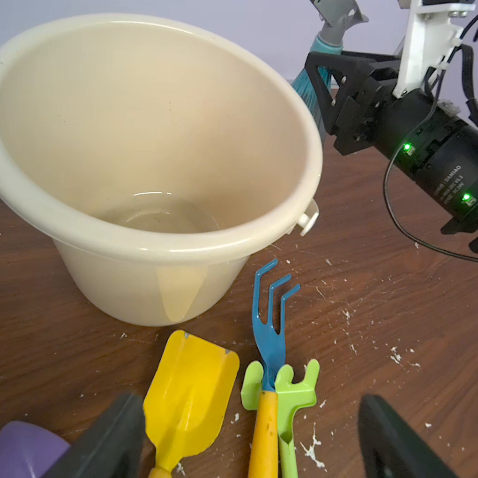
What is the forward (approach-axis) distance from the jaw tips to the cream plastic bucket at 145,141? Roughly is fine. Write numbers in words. Twenty-six centimetres
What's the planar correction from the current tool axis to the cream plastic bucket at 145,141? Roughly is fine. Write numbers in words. Left: ten centimetres; up: one centimetre
